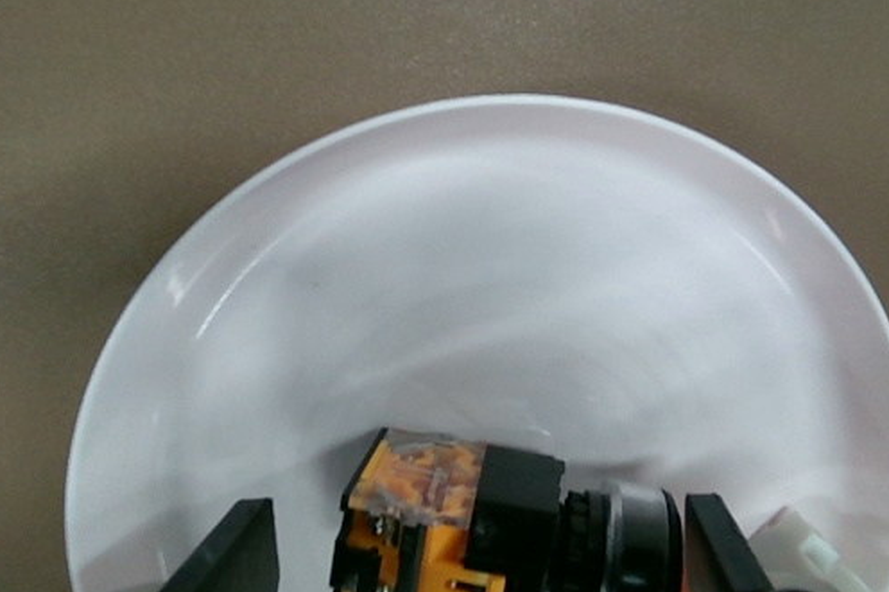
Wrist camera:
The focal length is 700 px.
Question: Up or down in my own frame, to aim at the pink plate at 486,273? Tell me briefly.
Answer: Needs to go up.

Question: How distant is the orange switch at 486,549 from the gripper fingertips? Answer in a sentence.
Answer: The orange switch at 486,549 is 33 millimeters away.

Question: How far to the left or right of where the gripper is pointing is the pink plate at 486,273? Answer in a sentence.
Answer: That's 2 millimeters right.

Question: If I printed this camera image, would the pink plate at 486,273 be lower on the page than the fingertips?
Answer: No.

